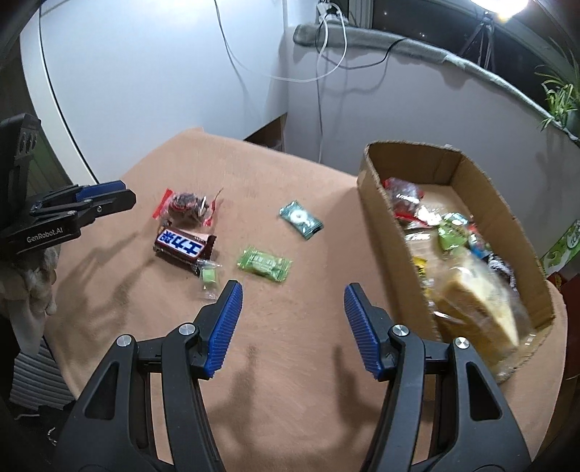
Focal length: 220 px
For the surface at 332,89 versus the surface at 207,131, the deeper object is the surface at 332,89.
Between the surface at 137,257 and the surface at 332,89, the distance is 65.0 cm.
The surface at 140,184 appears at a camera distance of 29.7 cm.
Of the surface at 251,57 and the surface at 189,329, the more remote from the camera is the surface at 251,57.
